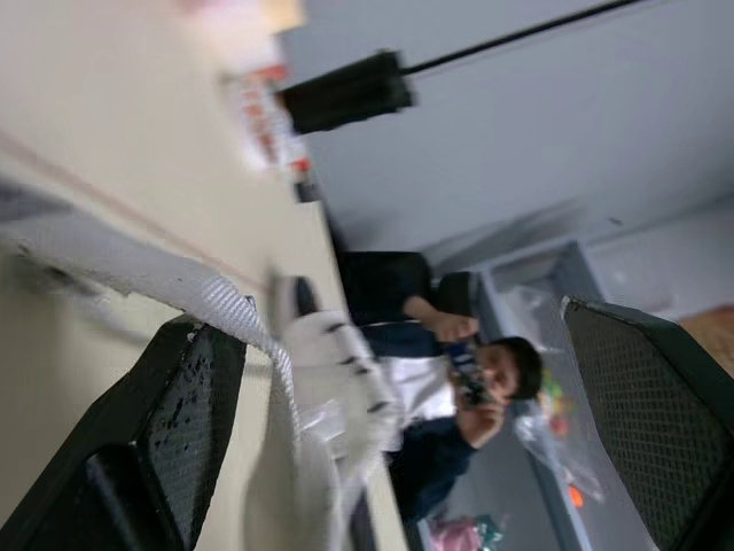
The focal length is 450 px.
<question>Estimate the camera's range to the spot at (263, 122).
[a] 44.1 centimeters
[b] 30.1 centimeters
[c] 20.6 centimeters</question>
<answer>[a]</answer>
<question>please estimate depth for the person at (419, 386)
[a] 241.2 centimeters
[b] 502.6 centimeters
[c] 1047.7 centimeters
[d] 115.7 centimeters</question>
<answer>[d]</answer>
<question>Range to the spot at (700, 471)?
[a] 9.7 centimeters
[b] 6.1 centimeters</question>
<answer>[b]</answer>
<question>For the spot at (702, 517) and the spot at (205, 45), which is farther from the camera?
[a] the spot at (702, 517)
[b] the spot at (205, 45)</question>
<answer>[b]</answer>
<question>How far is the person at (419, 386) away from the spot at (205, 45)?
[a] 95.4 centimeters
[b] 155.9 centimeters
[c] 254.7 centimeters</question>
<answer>[a]</answer>
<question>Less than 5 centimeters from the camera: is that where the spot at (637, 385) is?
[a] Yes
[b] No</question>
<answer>[b]</answer>
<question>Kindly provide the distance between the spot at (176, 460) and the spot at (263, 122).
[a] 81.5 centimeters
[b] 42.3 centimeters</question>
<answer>[b]</answer>
